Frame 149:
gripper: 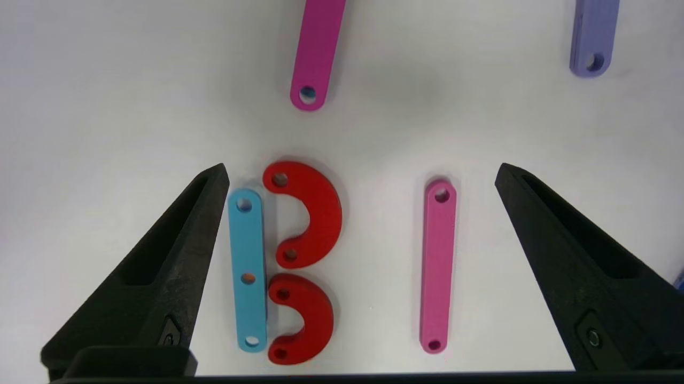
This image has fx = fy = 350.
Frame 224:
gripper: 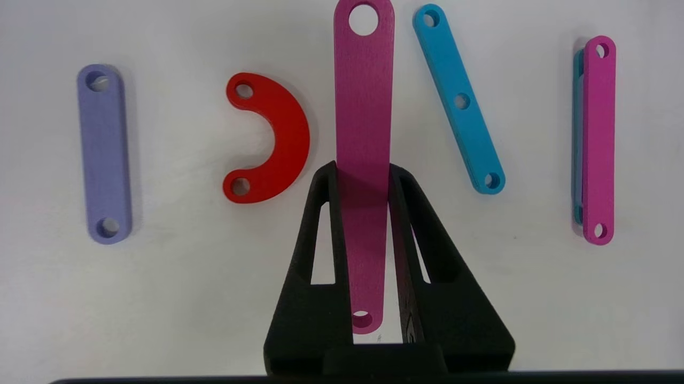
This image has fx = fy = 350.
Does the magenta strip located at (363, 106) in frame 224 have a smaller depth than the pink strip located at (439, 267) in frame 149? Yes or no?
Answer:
Yes
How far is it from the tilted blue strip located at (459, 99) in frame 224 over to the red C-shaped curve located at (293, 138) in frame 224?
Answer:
About 10.3 centimetres
